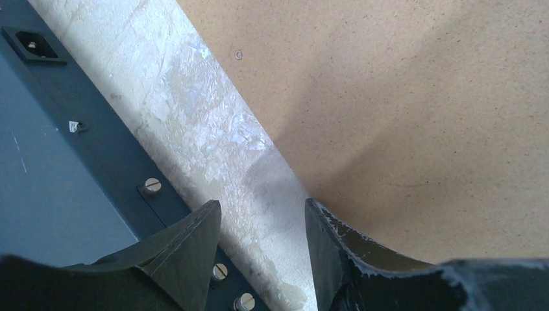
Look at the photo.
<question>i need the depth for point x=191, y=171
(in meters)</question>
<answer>That's 0.19 m.</answer>
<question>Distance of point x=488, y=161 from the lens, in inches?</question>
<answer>Its depth is about 4 in.</answer>
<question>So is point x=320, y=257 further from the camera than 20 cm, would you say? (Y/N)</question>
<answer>N</answer>
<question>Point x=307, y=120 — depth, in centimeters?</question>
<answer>Close to 14 cm.</answer>
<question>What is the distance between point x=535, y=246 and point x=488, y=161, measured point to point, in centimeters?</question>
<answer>Best guess: 4 cm.</answer>
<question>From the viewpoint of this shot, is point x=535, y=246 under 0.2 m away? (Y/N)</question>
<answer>Y</answer>
